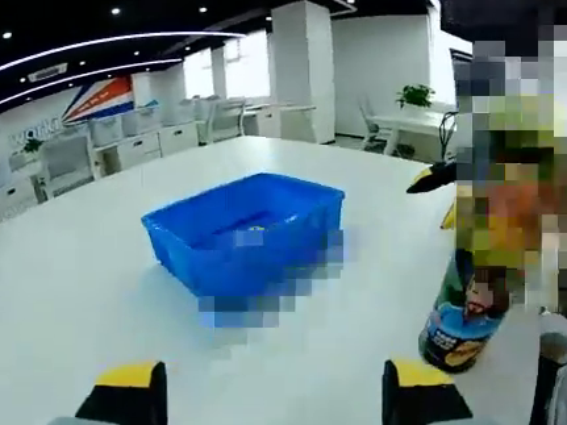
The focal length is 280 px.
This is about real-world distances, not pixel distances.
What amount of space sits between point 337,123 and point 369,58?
1.45 meters

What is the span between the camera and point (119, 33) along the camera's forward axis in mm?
3675

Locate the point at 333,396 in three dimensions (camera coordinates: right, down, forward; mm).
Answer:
(42, 147, 185)

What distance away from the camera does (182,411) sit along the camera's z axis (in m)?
0.17

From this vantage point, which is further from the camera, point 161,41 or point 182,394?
point 161,41

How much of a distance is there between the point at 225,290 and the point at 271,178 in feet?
0.73

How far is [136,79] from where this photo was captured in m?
5.59

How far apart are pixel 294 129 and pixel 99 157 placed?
10.381 feet

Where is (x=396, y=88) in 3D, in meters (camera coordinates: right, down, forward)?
(1.980, -2.183, 4.218)

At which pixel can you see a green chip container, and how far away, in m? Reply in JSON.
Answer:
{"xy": [462, 313], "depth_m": 0.162}

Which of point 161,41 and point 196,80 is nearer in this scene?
point 161,41

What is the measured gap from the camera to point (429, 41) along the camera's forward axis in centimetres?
355.1

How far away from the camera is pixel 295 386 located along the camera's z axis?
0.644 feet

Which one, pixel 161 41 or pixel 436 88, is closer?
pixel 436 88

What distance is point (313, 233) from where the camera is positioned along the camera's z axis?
0.35 meters

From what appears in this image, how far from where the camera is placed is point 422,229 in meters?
0.42

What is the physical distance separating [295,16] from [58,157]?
13.546 feet

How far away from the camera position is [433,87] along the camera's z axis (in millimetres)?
3898

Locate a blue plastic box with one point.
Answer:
[245,232]

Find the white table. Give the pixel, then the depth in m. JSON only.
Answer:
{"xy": [41, 294], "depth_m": 0.284}
